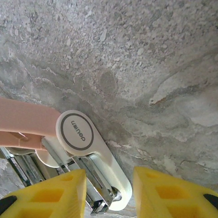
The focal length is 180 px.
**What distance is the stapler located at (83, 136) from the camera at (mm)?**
96 millimeters

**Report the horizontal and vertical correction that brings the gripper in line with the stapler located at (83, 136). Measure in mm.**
left: 14 millimeters, up: 17 millimeters

